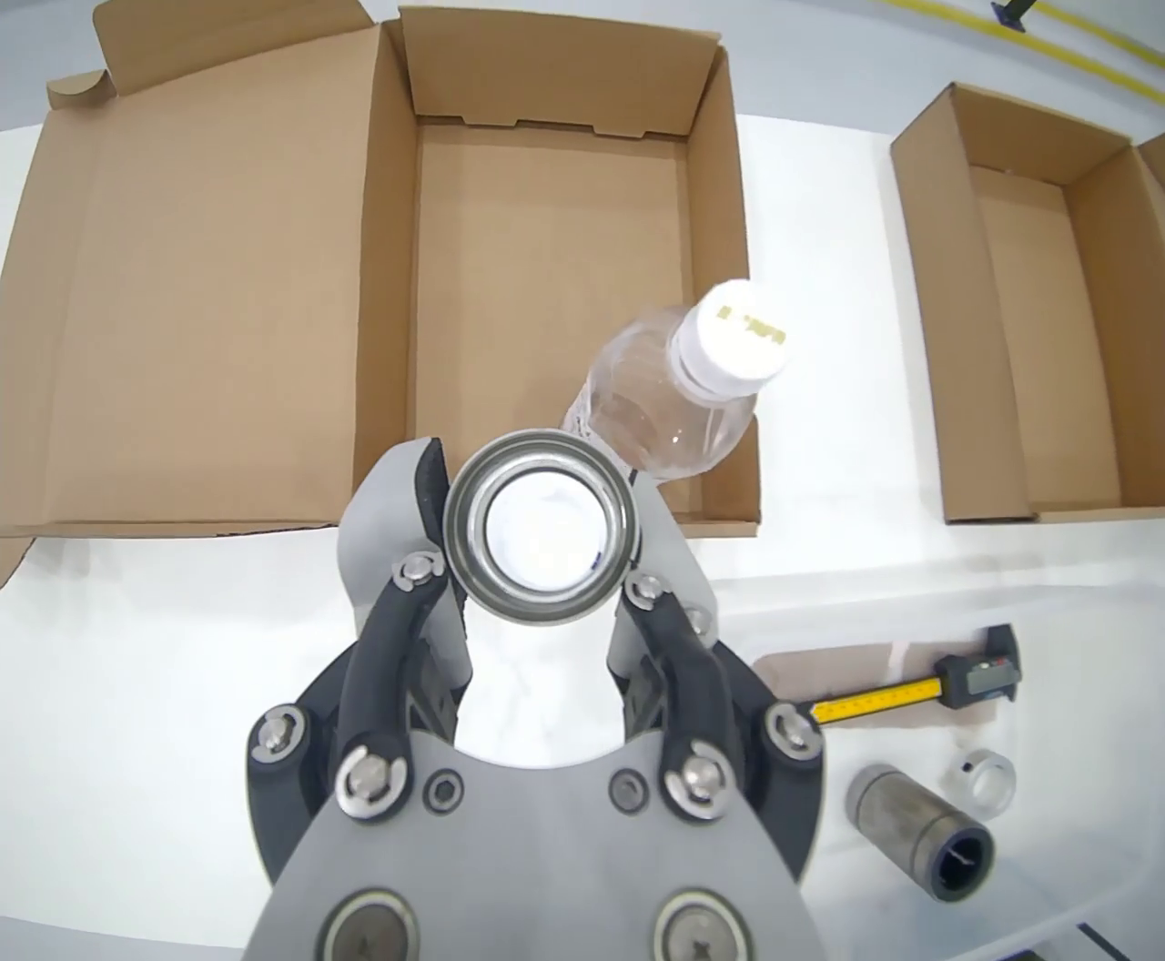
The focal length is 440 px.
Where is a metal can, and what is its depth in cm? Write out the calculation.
Location: (540, 515)
Edges: (444, 526), (639, 526)
Apparent size = 639 - 444 = 195 px
Real size: about 4.6 cm
Distance = focal length * real size / apparent size = 440 * 4.6 / 195 = 10.4 cm
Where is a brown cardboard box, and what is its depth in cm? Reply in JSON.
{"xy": [305, 238], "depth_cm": 23.3}
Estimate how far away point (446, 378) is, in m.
0.291
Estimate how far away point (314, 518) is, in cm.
21.6
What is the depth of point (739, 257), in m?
0.252
